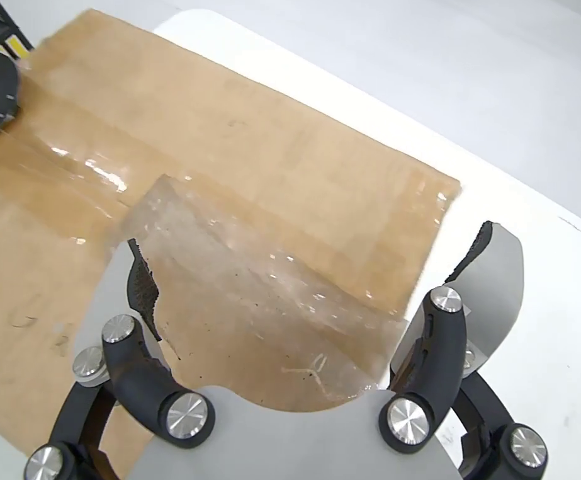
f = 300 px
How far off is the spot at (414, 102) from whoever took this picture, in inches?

The depth is 49.5 inches.

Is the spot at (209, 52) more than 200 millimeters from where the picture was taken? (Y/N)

Y.

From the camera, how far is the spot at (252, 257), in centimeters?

The depth is 17.4 centimeters.

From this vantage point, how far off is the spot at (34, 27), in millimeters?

Close to 1325 millimeters.

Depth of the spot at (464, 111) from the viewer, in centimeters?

124.2 centimeters or so.

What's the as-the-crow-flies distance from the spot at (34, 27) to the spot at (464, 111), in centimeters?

Close to 202.4 centimeters.

